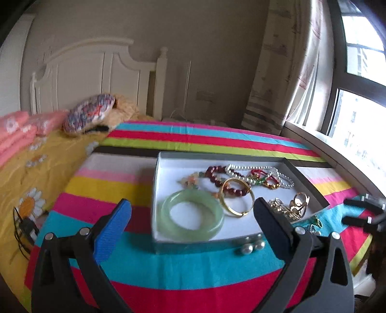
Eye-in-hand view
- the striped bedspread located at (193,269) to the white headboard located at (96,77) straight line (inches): 51.5
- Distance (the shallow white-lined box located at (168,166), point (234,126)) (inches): 42.5
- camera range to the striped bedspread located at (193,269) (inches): 4.8
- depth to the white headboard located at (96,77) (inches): 34.1
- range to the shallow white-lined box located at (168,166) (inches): 10.6
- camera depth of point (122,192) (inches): 8.0
